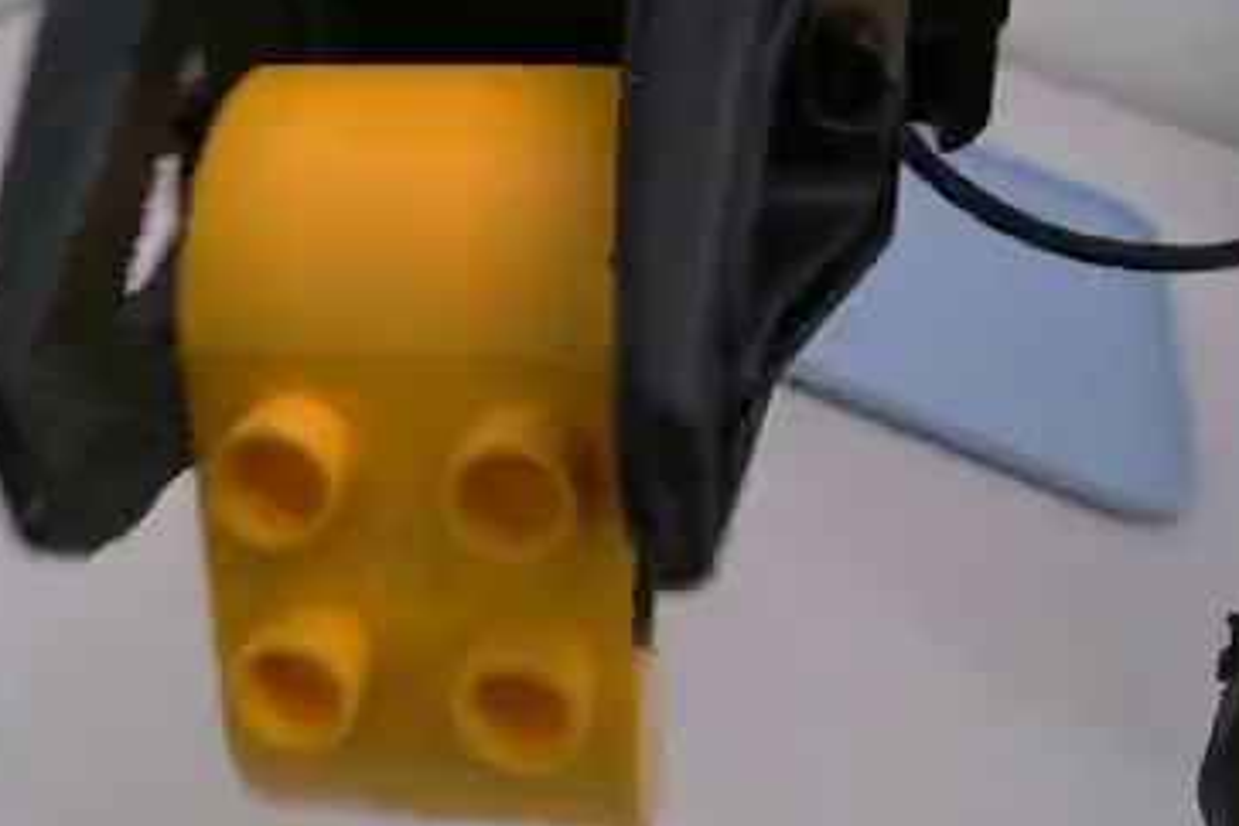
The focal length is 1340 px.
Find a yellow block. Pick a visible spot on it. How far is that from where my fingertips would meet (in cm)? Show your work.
Where the fingertips would meet: at (558, 732), depth ≈ 9.5 cm
Yellow block: at (397, 250), depth ≈ 8.5 cm
Ahead = object depth - fingertip depth = 8.5 - 9.5 = -1.0 cm
Right of the fingertips ≈ -1.0 cm
Down from the fingertips ≈ -3.4 cm
Distance = √(ahead² + right² + down²) = √((-1.0)² + (-1.0)² + (-3.4)²) = 3.7 cm
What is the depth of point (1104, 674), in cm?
46.3
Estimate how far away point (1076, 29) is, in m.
0.890
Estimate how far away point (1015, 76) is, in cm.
90.3
